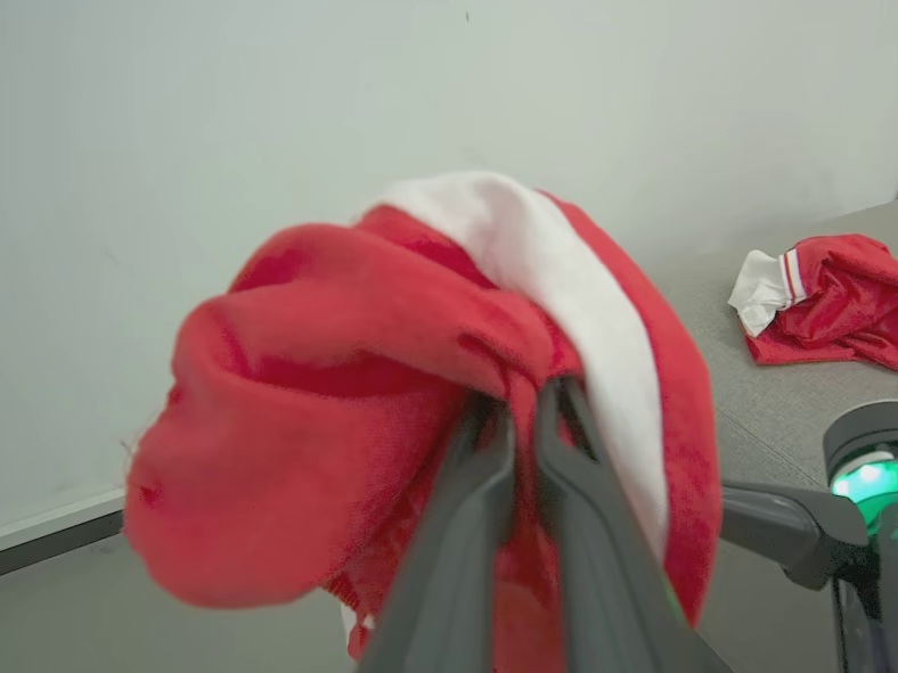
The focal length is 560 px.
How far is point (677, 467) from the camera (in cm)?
10.5
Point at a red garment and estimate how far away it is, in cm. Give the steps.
Location: (862, 313)
Edges: (850, 359), (861, 235)
Size in the image = √((861 - 850)² + (359 - 235)²) = 124 px
Actual size ≈ 11.7 cm
Depth = focal length · actual size / size in the image = 560 · 11.7 / 124 = 52.8 cm
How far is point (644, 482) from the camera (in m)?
0.101
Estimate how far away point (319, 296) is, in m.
0.096
